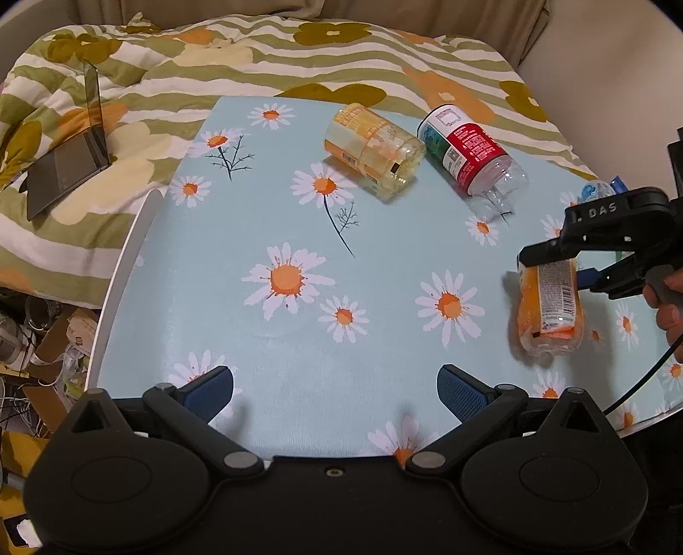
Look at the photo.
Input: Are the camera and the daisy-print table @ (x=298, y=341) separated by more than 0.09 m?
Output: Yep
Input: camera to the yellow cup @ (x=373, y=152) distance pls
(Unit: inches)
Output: 9.7
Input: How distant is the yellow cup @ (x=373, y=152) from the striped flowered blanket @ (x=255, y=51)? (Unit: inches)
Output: 31.0
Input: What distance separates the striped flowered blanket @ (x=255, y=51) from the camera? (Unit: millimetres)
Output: 701
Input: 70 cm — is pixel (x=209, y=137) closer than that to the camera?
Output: Yep
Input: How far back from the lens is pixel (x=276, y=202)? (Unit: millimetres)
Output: 263
